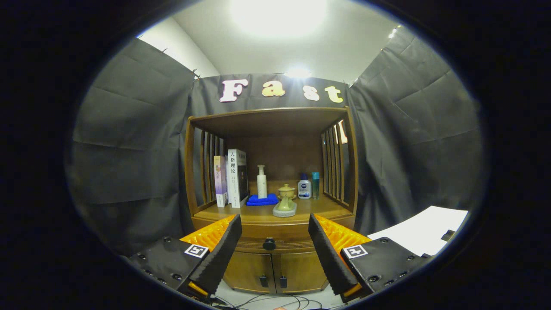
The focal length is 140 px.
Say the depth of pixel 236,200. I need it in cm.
Approx. 51.4 centimetres
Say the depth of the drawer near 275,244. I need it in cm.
Approx. 35.2 centimetres
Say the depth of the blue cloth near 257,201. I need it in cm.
Approx. 55.7 centimetres
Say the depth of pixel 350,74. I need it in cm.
Approx. 154.3 centimetres
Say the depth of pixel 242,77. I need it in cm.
Approx. 125.3 centimetres
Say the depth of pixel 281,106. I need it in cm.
Approx. 124.1 centimetres
